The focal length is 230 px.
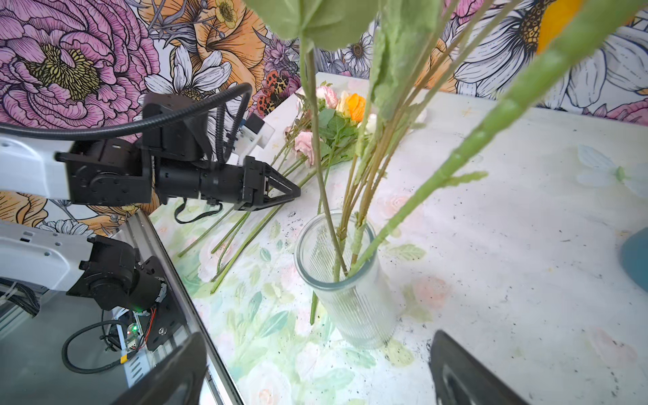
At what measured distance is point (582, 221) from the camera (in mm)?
318

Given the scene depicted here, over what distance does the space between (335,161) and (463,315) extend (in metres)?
0.36

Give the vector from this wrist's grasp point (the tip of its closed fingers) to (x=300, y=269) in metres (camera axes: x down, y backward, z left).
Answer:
(-0.010, -0.083, 0.013)

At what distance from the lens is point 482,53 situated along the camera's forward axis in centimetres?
47.9

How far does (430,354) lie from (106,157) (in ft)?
1.16

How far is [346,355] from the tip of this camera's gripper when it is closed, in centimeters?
25.7

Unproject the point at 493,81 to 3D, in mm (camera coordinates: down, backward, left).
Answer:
(-274, -496, -385)

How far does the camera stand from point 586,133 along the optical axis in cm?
38.8

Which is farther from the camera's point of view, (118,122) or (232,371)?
(118,122)

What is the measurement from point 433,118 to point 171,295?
0.65m

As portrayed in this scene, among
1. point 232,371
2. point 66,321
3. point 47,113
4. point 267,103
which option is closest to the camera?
point 232,371

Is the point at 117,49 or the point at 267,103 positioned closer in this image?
the point at 117,49

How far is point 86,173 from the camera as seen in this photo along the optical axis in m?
0.25

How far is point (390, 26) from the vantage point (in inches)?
3.30

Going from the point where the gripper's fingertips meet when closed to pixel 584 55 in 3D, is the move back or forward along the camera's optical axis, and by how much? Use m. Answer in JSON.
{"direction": "back", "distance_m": 0.052}

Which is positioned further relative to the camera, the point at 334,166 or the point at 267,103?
the point at 267,103

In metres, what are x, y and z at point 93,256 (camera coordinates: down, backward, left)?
(0.058, -0.340, 0.336)

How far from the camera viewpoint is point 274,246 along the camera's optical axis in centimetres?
44.6

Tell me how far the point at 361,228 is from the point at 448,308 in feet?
0.72

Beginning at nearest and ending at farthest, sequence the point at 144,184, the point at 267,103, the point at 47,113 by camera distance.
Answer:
the point at 144,184 → the point at 47,113 → the point at 267,103

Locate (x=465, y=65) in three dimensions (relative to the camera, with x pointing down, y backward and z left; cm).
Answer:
(-31.8, -51.5, -33.6)

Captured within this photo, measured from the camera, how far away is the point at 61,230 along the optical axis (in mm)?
557

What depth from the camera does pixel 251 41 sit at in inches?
26.33

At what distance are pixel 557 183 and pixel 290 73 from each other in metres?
0.77

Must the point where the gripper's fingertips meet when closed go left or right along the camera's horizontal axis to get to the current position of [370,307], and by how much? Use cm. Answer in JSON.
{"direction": "right", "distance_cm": 4.9}

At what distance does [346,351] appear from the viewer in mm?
314

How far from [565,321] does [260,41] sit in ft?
2.86
